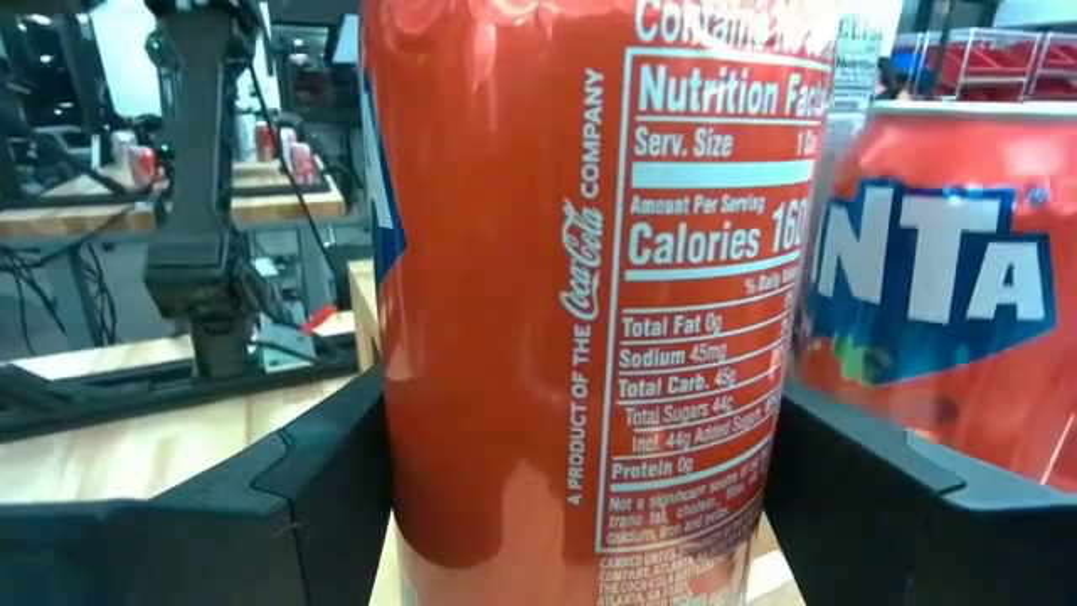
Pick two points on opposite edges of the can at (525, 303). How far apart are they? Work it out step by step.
Physical span ≈ 5.5 cm
Endpoints: (379, 303), (793, 303)
Span in the image = 793 - 379 = 414 px
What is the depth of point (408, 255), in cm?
6.6
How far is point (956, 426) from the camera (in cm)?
12.6
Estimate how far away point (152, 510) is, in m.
0.042
